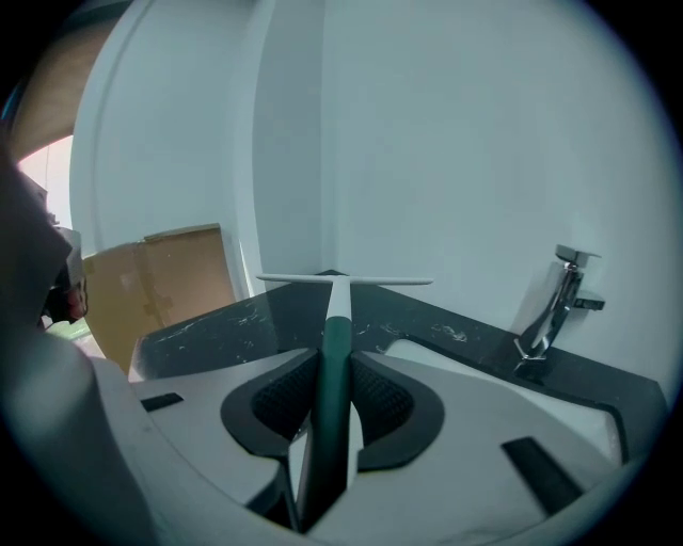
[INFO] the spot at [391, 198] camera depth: 30.7 centimetres.
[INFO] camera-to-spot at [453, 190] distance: 22.7 centimetres.
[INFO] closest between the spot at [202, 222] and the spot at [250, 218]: The spot at [250, 218].
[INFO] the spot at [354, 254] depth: 41.7 centimetres.
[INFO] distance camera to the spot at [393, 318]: 26.9 centimetres.
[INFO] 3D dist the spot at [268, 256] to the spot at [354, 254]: 22.4 centimetres.
